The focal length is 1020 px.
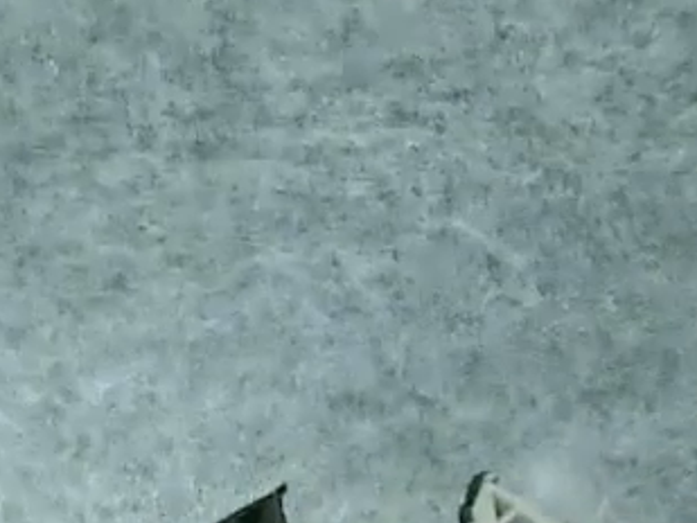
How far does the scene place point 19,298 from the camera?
178 millimetres

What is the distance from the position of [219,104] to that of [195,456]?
61mm

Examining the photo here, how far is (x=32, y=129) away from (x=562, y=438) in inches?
4.12

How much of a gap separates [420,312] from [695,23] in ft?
0.208

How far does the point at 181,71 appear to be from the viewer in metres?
0.173

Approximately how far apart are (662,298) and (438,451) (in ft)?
0.151

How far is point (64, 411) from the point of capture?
0.588ft

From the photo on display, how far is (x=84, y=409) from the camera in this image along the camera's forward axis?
0.587 feet

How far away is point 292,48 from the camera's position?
0.171 m

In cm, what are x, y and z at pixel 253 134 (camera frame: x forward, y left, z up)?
(17.3, 1.6, 2.1)

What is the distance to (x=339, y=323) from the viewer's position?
175 mm

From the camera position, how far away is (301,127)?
0.173 meters

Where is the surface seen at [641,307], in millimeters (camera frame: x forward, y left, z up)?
(173, -50, -8)

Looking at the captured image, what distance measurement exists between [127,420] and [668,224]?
0.099 meters

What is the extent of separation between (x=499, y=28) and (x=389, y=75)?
0.019 metres

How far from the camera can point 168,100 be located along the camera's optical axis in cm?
17.3

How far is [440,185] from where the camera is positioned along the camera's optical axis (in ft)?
0.564

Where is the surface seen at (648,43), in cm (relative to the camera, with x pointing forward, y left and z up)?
(16.9, -4.8, 3.5)
